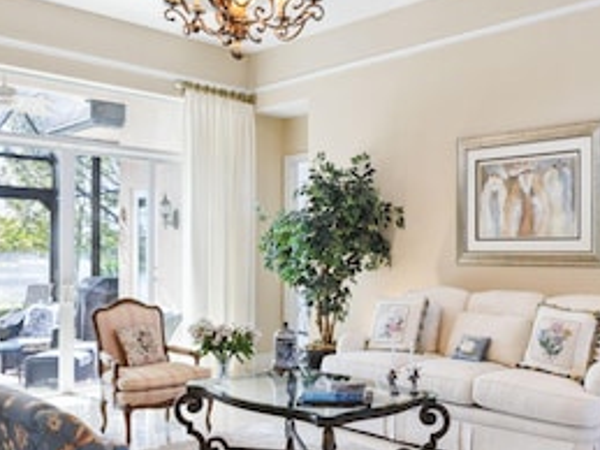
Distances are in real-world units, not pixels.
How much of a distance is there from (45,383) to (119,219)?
1.69 metres

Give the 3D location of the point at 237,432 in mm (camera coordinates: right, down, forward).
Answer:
(-453, 1555, 5126)

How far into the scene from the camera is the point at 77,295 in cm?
657

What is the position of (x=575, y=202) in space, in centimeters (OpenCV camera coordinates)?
(209, -16, 501)

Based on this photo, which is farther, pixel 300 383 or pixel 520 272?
pixel 520 272

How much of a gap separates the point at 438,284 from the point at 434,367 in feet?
4.68

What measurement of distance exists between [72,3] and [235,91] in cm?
192

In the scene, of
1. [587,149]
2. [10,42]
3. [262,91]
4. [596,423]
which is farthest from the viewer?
[262,91]

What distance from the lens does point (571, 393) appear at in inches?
154

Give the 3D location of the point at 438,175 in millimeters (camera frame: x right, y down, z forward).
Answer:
(1254, -441, 6027)

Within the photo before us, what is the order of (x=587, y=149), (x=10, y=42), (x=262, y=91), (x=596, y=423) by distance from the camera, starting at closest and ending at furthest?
(x=596, y=423), (x=587, y=149), (x=10, y=42), (x=262, y=91)

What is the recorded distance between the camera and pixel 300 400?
12.1 feet

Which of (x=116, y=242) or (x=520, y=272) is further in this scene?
(x=116, y=242)

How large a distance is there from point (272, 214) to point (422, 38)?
112 inches

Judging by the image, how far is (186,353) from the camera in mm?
5227

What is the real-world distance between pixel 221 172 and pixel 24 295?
2300mm

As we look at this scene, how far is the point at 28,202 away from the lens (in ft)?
20.9

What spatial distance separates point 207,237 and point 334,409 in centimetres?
401

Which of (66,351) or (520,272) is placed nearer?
(520,272)

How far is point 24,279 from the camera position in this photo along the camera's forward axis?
6299 millimetres

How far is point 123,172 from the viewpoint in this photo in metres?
7.02

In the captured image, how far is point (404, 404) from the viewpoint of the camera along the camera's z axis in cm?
364

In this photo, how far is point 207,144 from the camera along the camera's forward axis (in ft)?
24.1
